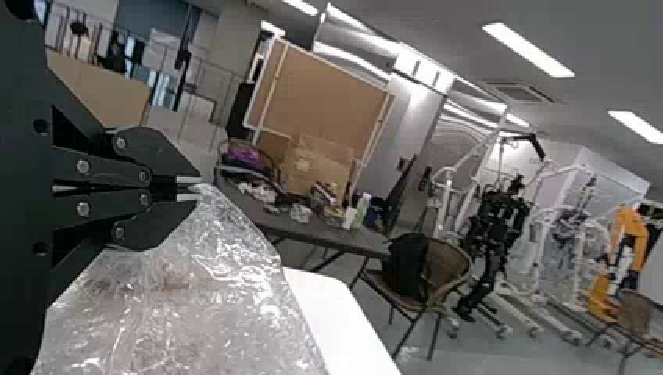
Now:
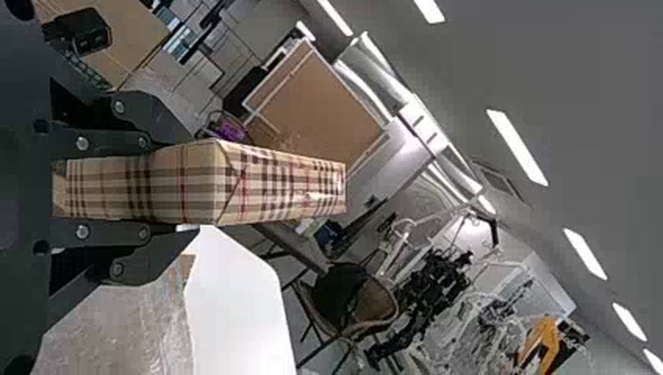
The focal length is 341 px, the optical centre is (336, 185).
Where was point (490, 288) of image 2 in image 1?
[552, 200]
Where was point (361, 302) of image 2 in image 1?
[433, 267]
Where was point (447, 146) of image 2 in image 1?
[455, 79]
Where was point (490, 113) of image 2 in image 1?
[486, 28]
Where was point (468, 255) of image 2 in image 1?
[519, 179]
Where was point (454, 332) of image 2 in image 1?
[532, 255]
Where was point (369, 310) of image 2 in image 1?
[444, 271]
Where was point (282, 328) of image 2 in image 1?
[372, 340]
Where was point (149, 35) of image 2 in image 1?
[135, 98]
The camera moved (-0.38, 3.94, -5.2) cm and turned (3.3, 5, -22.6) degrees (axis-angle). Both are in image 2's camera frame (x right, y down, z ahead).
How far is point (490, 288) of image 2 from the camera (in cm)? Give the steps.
In image 1: (552, 200)
Lens distortion: small
Corrected for the turn = (552, 200) rotated by (-3.3, -5, 22.6) degrees = (490, 291)
Parallax in y = 291 - 288 = 3 px, too small to triangulate
Depth ≈ 591.5 cm
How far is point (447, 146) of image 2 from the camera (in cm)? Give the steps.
In image 1: (455, 79)
Lens distortion: small
Corrected for the turn = (455, 79) rotated by (-3.3, -5, 22.6) degrees = (448, 148)
Parallax in y = 148 - 146 = 2 px, too small to triangulate
Depth ≈ 505.8 cm
